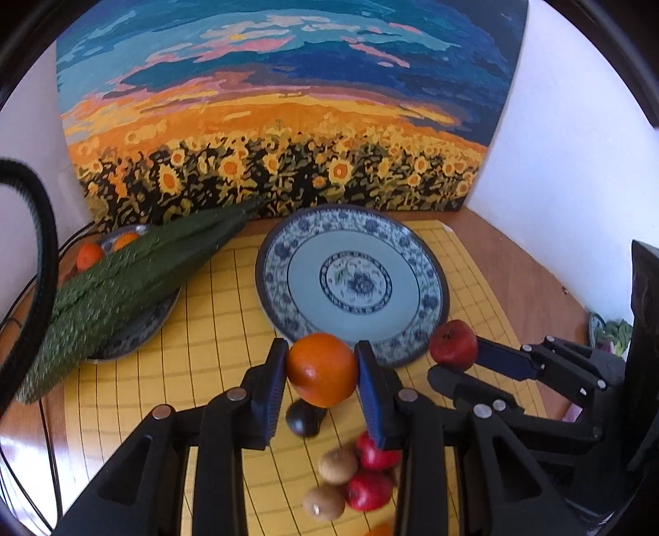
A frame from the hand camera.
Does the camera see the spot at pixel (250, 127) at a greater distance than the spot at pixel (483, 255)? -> nope
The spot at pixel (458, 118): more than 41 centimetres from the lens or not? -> nope
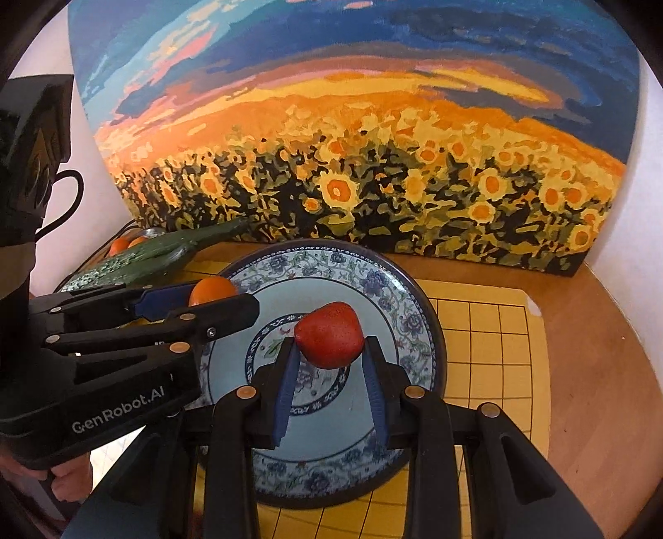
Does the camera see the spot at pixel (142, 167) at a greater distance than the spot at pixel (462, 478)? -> yep
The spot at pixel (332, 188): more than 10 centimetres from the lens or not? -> yep
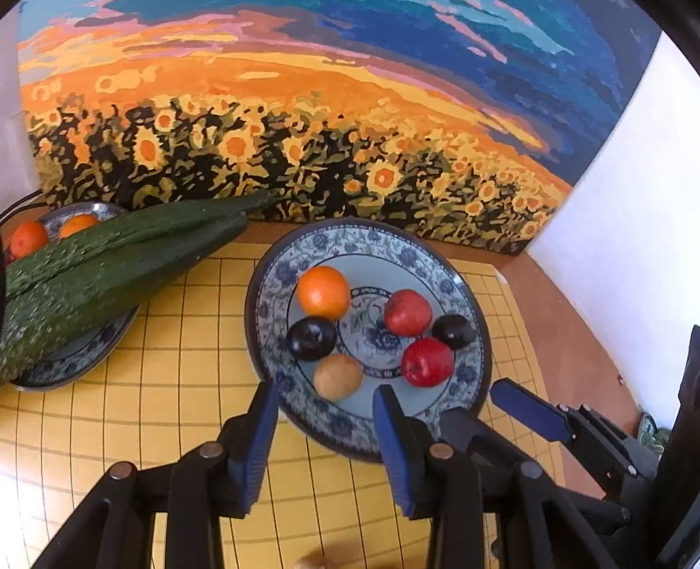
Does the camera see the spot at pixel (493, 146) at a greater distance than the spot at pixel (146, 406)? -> yep
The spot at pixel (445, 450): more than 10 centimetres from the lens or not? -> nope
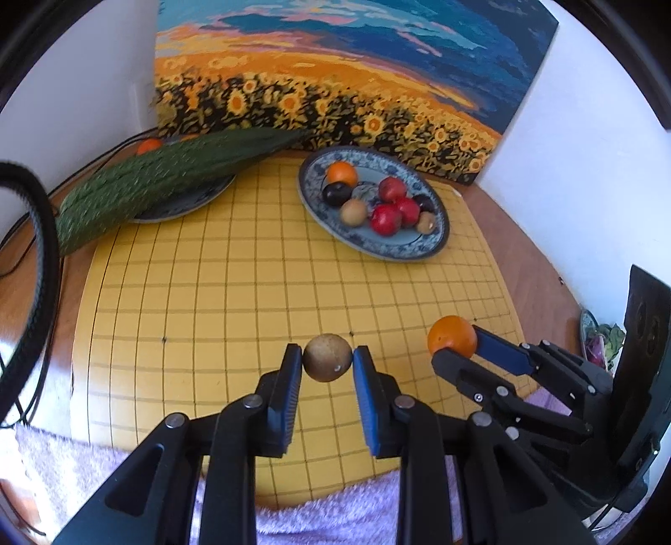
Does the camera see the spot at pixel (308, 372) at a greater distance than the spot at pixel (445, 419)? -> yep
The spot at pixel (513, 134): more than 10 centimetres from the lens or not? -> yep
